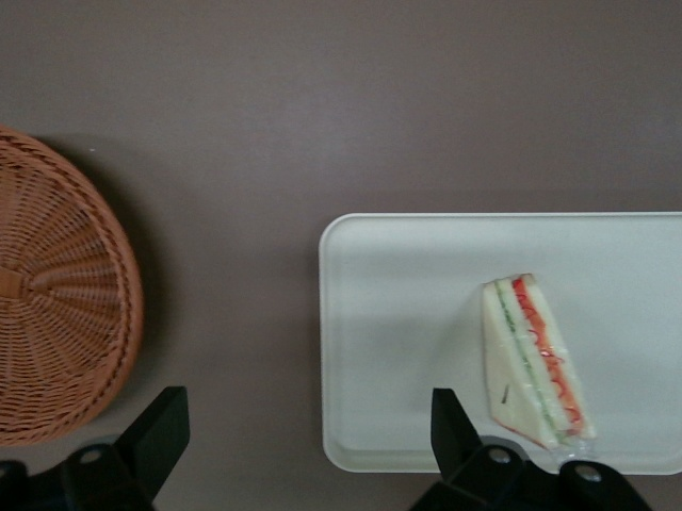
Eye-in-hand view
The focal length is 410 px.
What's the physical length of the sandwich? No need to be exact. 15 centimetres
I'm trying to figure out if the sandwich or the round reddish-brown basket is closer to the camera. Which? the sandwich
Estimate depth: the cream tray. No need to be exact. 40 centimetres
